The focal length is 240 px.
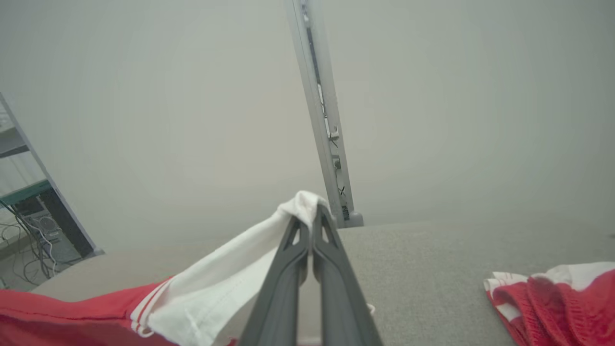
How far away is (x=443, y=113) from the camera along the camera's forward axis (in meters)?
0.564

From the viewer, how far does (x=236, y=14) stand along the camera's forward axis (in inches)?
21.93

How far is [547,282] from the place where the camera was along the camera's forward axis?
18.3 centimetres

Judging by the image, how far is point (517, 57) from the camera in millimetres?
491

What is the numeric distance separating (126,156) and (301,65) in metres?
0.630

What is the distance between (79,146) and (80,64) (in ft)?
0.866

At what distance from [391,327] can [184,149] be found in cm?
71.7

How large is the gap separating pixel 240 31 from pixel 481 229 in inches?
25.75

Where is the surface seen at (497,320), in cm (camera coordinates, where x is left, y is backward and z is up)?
(-17.7, -21.0, -11.9)

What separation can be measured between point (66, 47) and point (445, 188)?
1.151 metres

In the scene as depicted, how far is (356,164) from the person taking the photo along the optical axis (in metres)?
0.657

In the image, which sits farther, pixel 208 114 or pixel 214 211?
pixel 214 211

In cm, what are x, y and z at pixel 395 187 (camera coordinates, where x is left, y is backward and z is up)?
(-25.2, -66.2, 1.2)

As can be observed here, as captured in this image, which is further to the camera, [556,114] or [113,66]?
[113,66]

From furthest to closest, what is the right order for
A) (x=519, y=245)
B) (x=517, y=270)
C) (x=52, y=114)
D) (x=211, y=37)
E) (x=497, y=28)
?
(x=52, y=114)
(x=211, y=37)
(x=497, y=28)
(x=519, y=245)
(x=517, y=270)

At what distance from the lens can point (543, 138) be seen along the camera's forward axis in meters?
0.542

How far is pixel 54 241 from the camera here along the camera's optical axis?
49.76 inches

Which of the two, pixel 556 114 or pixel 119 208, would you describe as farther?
pixel 119 208

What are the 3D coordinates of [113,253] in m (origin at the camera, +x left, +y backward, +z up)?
(0.475, -0.573, -0.152)

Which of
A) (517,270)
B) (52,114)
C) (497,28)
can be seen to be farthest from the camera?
(52,114)

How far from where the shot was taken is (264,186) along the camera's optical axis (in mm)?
723

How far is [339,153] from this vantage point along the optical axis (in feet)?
2.148

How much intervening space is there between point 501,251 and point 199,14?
30.42 inches
